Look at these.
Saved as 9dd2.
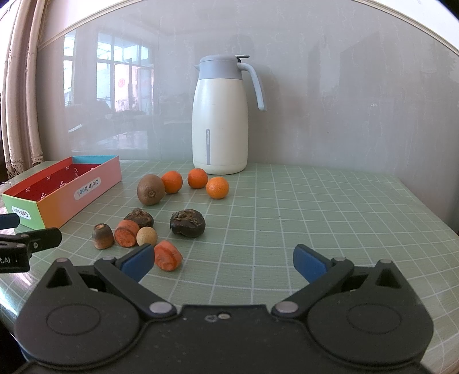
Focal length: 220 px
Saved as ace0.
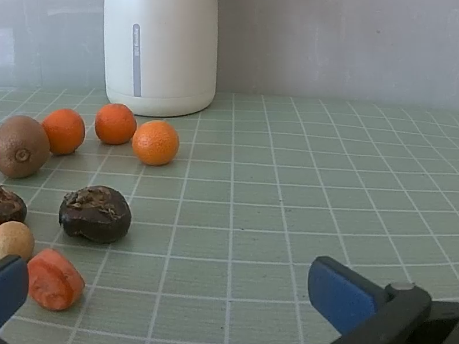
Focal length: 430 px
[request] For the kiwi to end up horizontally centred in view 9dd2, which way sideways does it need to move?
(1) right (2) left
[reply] 1
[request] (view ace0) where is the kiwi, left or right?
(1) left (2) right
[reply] 1
